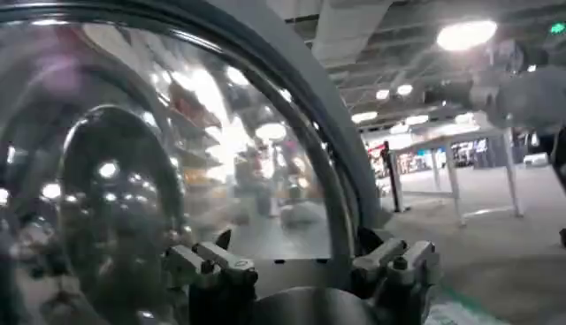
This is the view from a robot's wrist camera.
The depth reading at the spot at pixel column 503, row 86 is 20.0 inches.
